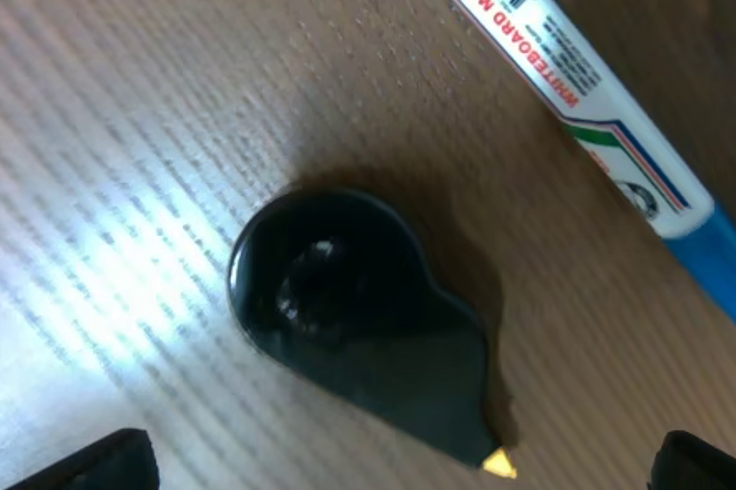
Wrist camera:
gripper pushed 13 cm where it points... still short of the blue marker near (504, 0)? no
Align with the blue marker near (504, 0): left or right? right
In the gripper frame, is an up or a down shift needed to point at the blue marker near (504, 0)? up
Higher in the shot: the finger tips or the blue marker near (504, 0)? the blue marker near (504, 0)
